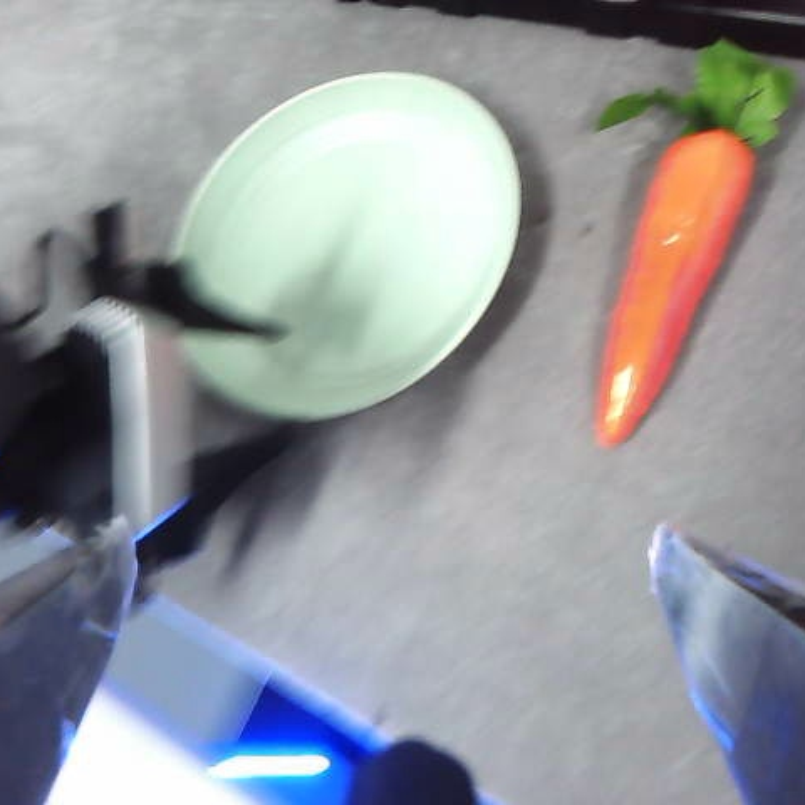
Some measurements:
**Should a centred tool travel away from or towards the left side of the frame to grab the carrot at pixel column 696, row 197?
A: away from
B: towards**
A

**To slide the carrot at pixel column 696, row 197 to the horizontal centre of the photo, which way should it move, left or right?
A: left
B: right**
A

